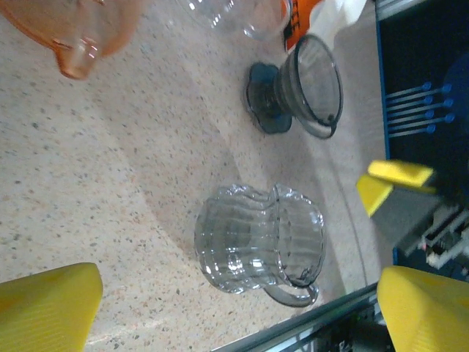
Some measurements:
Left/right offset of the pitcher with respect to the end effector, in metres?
right 0.014 m
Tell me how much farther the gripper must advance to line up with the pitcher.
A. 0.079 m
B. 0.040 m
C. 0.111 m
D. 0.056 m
C
